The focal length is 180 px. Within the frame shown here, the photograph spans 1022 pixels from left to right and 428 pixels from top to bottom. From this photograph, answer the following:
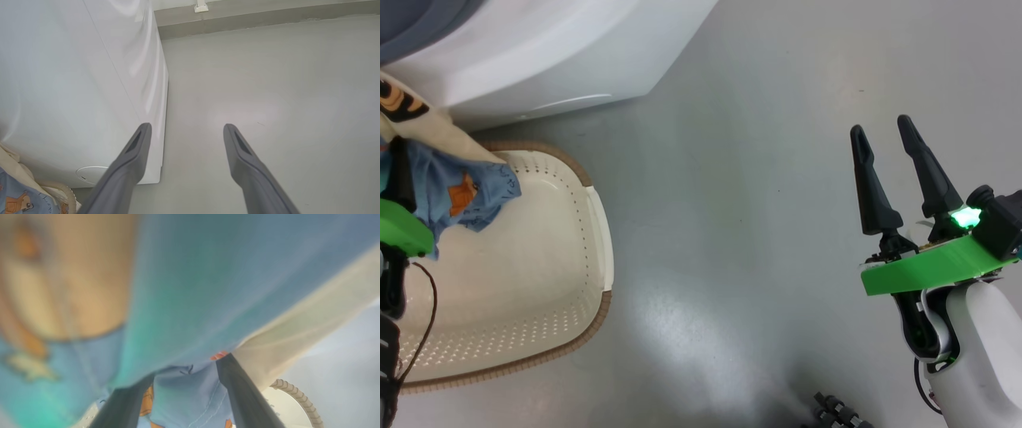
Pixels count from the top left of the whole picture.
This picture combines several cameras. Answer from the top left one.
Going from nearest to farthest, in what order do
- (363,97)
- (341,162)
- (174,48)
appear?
(341,162) < (363,97) < (174,48)

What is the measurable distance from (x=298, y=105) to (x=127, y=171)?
619 millimetres

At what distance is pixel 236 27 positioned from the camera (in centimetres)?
96.7

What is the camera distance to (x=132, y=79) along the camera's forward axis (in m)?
0.30

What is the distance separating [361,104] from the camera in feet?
1.80

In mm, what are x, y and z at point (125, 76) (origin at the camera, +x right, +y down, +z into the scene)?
(-97, -46, 269)

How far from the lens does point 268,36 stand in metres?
0.88

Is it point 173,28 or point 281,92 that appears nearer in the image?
point 281,92

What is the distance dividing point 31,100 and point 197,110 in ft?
1.48

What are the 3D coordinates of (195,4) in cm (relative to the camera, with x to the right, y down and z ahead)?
(2.6, -58.2, 105.7)

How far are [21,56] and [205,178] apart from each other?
40.9 cm

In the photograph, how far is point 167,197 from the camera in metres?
0.42

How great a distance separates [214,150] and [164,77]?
0.987 ft

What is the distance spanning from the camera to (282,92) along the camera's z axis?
62.4 centimetres

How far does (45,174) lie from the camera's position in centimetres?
36.5

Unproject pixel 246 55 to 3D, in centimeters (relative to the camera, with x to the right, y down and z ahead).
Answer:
(23.8, -21.9, 80.0)

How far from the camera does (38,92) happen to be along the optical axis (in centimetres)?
20.8

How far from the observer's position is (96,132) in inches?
10.54

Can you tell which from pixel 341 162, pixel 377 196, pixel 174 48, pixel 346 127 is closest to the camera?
pixel 377 196

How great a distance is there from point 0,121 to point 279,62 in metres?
0.82

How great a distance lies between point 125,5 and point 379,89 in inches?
30.38

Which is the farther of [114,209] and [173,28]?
[173,28]

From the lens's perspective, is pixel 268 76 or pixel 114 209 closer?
pixel 114 209
